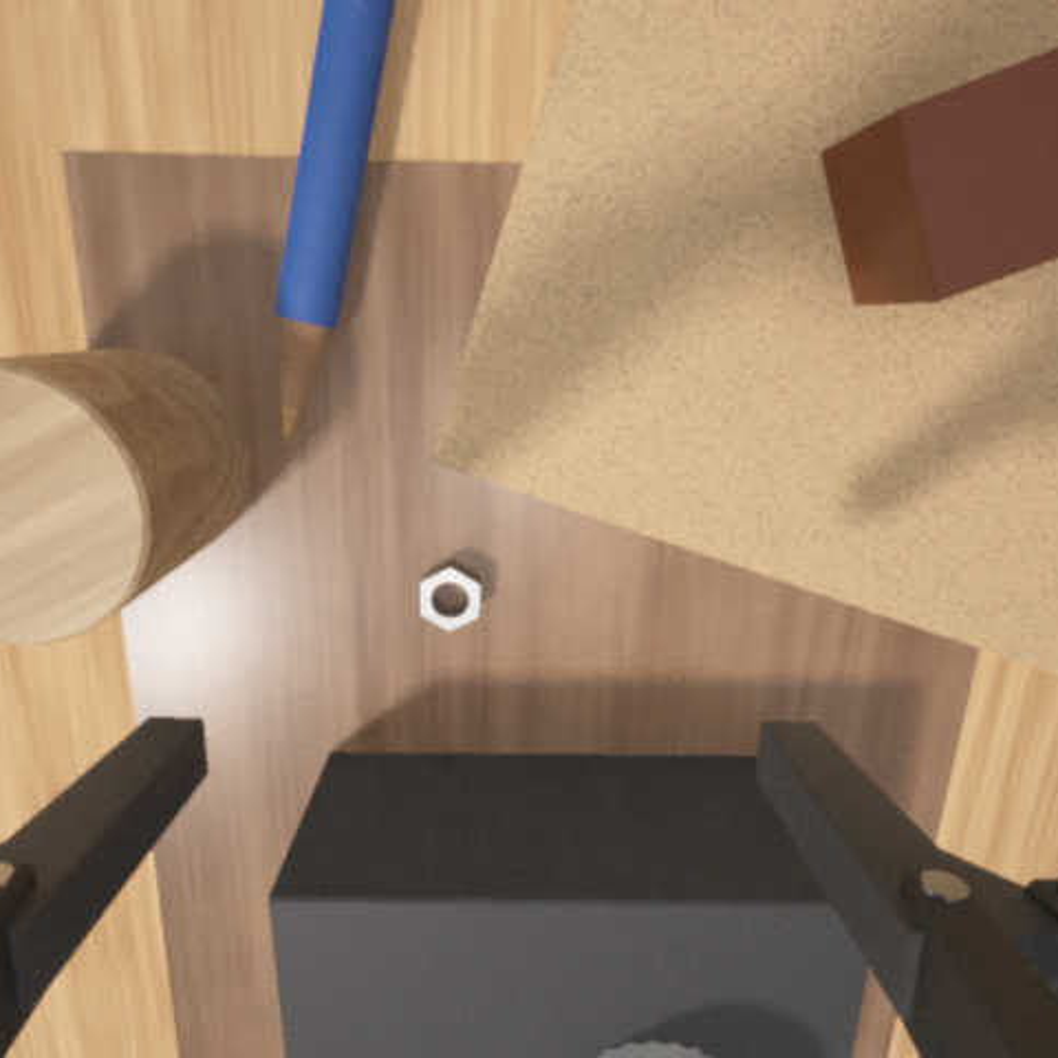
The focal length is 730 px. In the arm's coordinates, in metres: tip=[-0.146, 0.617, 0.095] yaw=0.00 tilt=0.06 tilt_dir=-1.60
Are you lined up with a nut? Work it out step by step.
Nut: pixel (450, 613)
Spot straight below the gripper: (494, 574)
Offset right in the picture ≈ -0.012 m
Offset up in the picture ≈ -0.010 m
Picture right, in the arm's axes = (cos(yaw), sin(yaw)) = (cos(0.00), sin(0.00)) = (1.000, 0.000)
Picture up, in the arm's axes = (-sin(yaw), cos(yaw)) = (0.000, 1.000)
Move = offset right * picture right + offset up * picture up = -0.012 * (1.000, 0.000) + (-0.010) * (0.000, 1.000) = (-0.012, -0.010) m
Goal = tip + move = (-0.146, 0.617) + (-0.012, -0.010) = (-0.158, 0.607) m
Distance to move = sqrt((-0.012)^2 + (-0.010)^2) = 0.016 m
Lined up (within 0.02 m)? 0.016 < 0.02, so yes
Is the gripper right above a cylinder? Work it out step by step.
Cylinder: pixel (45, 486)
Spot straight below the gripper: (494, 574)
Offset right in the picture ≈ -0.085 m
Offset up in the picture ≈ 0.039 m
Picture right, in the arm's axes = (cos(yaw), sin(yaw)) = (cos(0.00), sin(0.00)) = (1.000, 0.000)
Picture up, in the arm's axes = (-sin(yaw), cos(yaw)) = (0.000, 1.000)
Move = offset right * picture right + offset up * picture up = -0.085 * (1.000, 0.000) + 0.039 * (0.000, 1.000) = (-0.085, 0.039) m
Goal = tip + move = (-0.146, 0.617) + (-0.085, 0.039) = (-0.231, 0.656) m
Distance to move = sqrt((-0.085)^2 + 0.039^2) = 0.094 m
Lined up (within 0.02 m)? 0.094 >= 0.02, so no
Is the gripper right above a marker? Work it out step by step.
Marker: pixel (329, 186)
Spot straight below the gripper: (494, 574)
Offset right in the picture ≈ -0.036 m
Offset up in the picture ≈ 0.099 m
Picture right, in the arm's axes = (cos(yaw), sin(yaw)) = (cos(0.00), sin(0.00)) = (1.000, 0.000)
Picture up, in the arm's axes = (-sin(yaw), cos(yaw)) = (0.000, 1.000)
Move = offset right * picture right + offset up * picture up = -0.036 * (1.000, 0.000) + 0.099 * (0.000, 1.000) = (-0.036, 0.099) m
Goal = tip + move = (-0.146, 0.617) + (-0.036, 0.099) = (-0.182, 0.716) m
Distance to move = sqrt((-0.036)^2 + 0.099^2) = 0.105 m
Lined up (within 0.02 m)? 0.105 >= 0.02, so no
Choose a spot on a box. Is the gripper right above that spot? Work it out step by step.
Box: pixel (554, 913)
Spot straight below the gripper: (494, 574)
Offset right in the picture ≈ 0.015 m
Offset up in the picture ≈ -0.061 m
Picture right, in the arm's axes = (cos(yaw), sin(yaw)) = (cos(0.00), sin(0.00)) = (1.000, 0.000)
Picture up, in the arm's axes = (-sin(yaw), cos(yaw)) = (0.000, 1.000)
Move = offset right * picture right + offset up * picture up = 0.015 * (1.000, 0.000) + (-0.061) * (0.000, 1.000) = (0.015, -0.061) m
Goal = tip + move = (-0.146, 0.617) + (0.015, -0.061) = (-0.131, 0.556) m
Distance to move = sqrt(0.015^2 + (-0.061)^2) = 0.063 m
Lined up (within 0.02 m)? 0.063 >= 0.02, so no
